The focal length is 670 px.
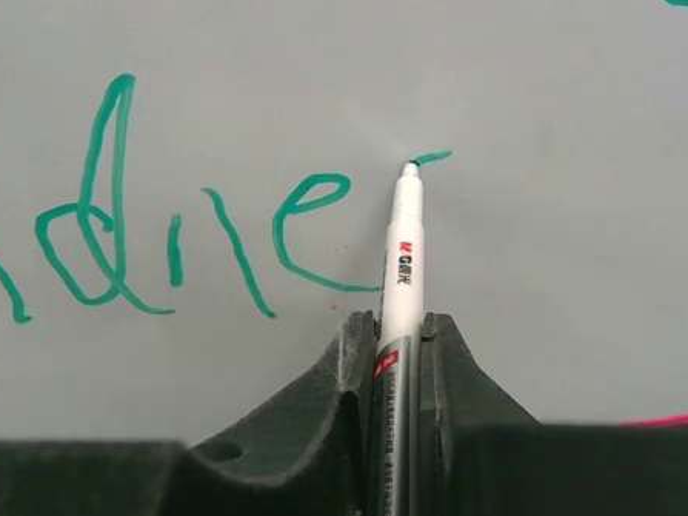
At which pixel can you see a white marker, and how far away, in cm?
(402,261), 15.9 cm

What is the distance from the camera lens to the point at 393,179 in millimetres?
199

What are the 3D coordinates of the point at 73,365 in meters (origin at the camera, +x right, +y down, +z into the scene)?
(-0.087, 0.035, 0.231)

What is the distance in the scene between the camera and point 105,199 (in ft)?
0.65

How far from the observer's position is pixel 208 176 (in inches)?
7.70

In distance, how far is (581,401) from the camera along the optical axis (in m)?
0.26

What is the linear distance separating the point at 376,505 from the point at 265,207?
0.12m

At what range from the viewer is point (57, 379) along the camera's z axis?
0.766 ft

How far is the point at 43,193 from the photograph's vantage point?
0.20 m

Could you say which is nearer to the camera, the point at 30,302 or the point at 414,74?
the point at 414,74

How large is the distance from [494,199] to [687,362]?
0.12 metres

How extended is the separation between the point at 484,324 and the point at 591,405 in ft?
0.22

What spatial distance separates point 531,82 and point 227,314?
0.393 feet

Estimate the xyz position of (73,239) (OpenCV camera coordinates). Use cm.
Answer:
(-7.7, -0.5, 20.4)

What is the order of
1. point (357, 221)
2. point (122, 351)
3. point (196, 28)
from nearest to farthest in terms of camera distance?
point (196, 28), point (357, 221), point (122, 351)

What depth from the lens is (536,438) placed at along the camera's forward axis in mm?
34

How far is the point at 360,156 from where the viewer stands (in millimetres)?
194

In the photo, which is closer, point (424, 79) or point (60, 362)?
point (424, 79)
